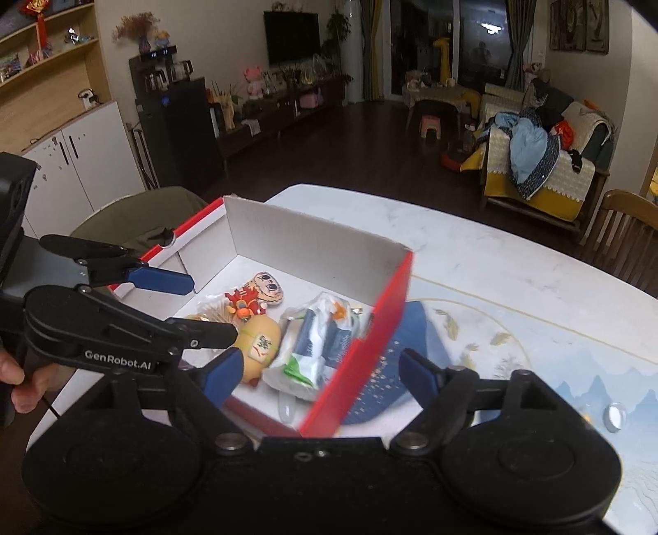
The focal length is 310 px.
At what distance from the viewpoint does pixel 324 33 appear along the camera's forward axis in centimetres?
315.3

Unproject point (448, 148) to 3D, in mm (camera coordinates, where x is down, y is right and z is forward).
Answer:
(-1169, 1098, 2358)

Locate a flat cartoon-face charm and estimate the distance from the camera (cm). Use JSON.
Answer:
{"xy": [269, 288], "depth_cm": 39.0}

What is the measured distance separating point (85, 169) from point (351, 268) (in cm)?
185.3

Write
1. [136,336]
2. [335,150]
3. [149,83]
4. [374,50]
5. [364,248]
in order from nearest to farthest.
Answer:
[136,336]
[364,248]
[149,83]
[335,150]
[374,50]

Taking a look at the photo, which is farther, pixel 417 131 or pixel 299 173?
pixel 417 131

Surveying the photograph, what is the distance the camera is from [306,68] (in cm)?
316.3

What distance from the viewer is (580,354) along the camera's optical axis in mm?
301

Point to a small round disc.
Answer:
(615, 416)

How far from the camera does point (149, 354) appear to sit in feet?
0.454

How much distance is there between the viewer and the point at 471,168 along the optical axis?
1698mm

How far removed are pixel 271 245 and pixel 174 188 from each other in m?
0.423

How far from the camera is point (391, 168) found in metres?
2.284

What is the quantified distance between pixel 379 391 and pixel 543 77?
14.626 ft

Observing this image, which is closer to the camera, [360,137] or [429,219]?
[429,219]

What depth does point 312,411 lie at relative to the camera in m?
0.195

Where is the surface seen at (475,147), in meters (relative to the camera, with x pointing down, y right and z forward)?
(-0.922, 1.047, 1.782)

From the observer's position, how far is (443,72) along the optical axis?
339.3 cm

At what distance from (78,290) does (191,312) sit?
0.909 feet
